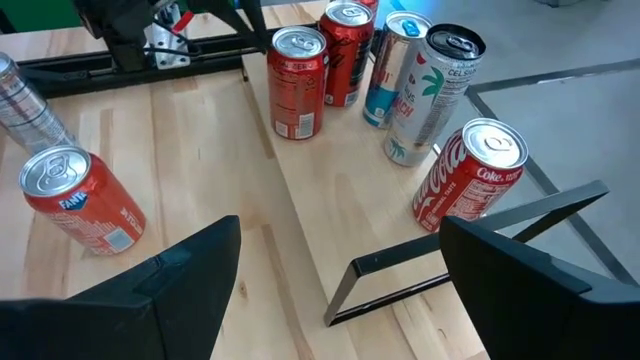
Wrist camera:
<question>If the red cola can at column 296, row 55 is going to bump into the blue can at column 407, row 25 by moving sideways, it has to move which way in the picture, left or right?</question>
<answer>Right</answer>
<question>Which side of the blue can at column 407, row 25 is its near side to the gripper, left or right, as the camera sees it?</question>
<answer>Left</answer>
